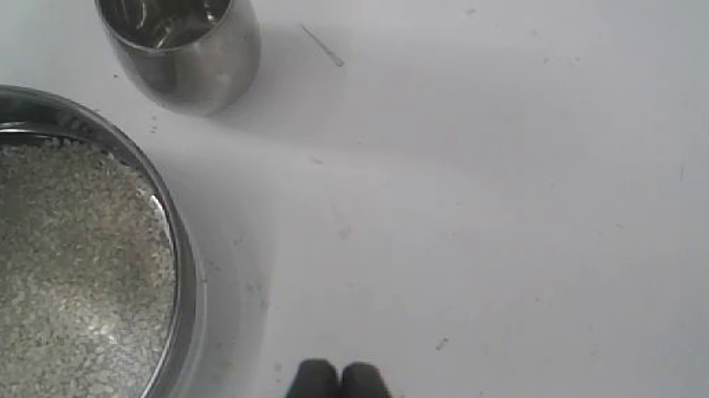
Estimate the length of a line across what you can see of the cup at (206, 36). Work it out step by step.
Physical span: about 8.5 cm
Edges: (108, 36), (260, 36)
Span in pixels = 260 - 108 = 152 px
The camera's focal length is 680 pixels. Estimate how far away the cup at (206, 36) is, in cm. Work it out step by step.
Depth = focal length * physical span / span in pixels = 680 * 8.5 / 152 = 38.0 cm
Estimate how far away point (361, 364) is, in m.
0.37
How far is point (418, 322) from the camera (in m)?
0.38
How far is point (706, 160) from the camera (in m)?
0.39
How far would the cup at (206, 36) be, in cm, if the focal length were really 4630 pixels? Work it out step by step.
Depth = focal length * physical span / span in pixels = 4630 * 8.5 / 152 = 258.9 cm
